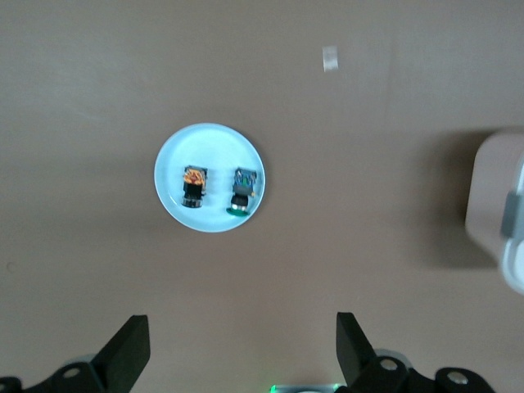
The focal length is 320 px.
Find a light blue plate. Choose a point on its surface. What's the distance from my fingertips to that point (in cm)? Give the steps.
Where the fingertips would meet: at (244, 319), depth ≈ 16.4 cm
Light blue plate: at (211, 146), depth ≈ 52.7 cm
Forward = object depth − fingertip depth = 52.7 − 16.4 = 36.3 cm
Right of the fingertips ≈ -7.8 cm
Down from the fingertips ≈ -15.0 cm
Distance = √(forward² + right² + down²) = √(36.3² + (-7.8)² + (-15.0)²) = 40.0 cm
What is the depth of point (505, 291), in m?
0.602
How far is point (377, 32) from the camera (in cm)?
47.7
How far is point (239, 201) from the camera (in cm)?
52.5
